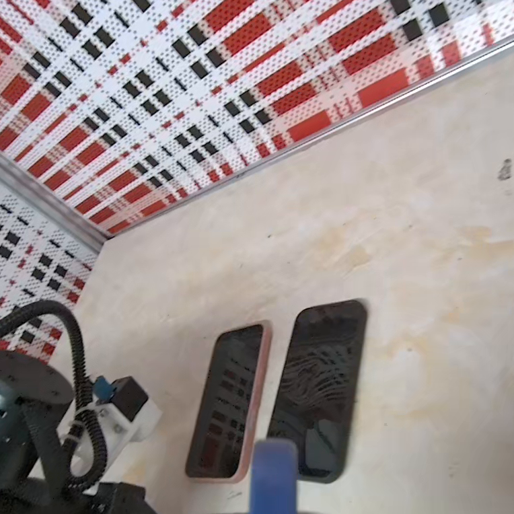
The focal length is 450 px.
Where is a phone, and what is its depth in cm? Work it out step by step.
Pixel: (311, 420)
Endpoints: (301, 477), (330, 304)
Size in the image = √((330 − 301)² + (477 − 304)²) = 175 px
Actual size ≈ 14.4 cm
Depth = focal length × actual size ÷ size in the image = 450 × 14.4 ÷ 175 = 37.0 cm
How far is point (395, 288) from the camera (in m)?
0.389
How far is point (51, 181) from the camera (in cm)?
85.5
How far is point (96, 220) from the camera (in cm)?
92.6
